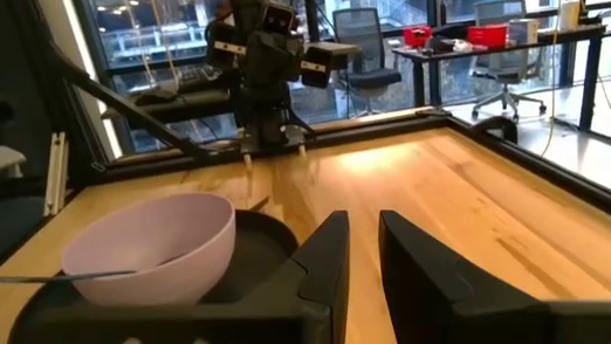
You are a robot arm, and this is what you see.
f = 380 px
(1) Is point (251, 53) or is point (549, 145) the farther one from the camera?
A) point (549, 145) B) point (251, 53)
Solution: A)
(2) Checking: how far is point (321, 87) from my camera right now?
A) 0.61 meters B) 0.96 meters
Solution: A)
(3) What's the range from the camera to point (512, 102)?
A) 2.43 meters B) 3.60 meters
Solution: B)
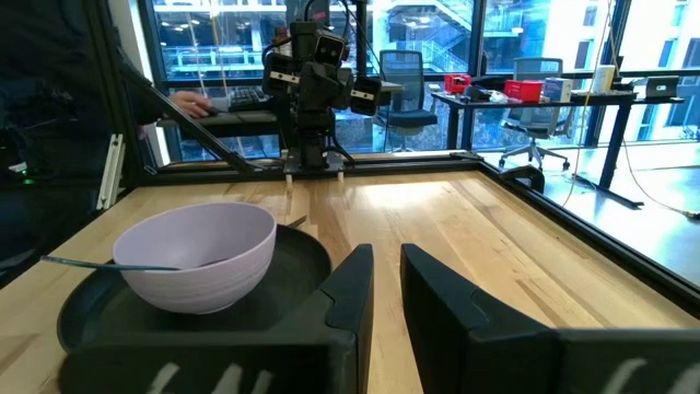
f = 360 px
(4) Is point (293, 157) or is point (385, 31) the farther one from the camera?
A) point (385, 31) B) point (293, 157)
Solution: A)
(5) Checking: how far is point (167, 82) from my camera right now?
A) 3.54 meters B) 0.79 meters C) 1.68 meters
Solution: A)
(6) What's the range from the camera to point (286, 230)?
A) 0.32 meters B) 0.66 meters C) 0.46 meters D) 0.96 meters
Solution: C)
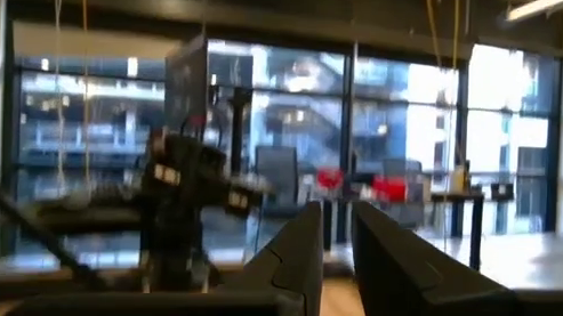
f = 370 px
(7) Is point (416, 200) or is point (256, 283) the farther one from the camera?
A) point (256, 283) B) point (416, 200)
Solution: B)
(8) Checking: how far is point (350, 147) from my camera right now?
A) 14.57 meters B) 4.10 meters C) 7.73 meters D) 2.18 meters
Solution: B)
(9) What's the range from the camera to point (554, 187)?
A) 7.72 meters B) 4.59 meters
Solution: B)
